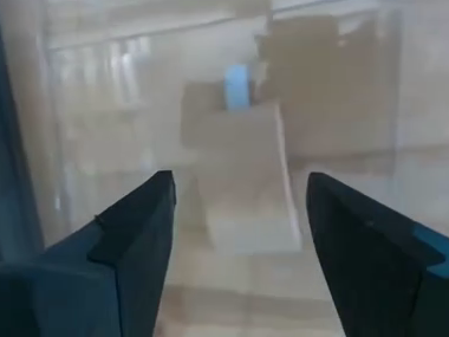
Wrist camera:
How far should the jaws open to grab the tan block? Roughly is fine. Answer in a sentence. The tan block has a width of 4 centimetres.
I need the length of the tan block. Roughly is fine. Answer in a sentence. The true length of the tan block, not its pixel size, is 6 centimetres.
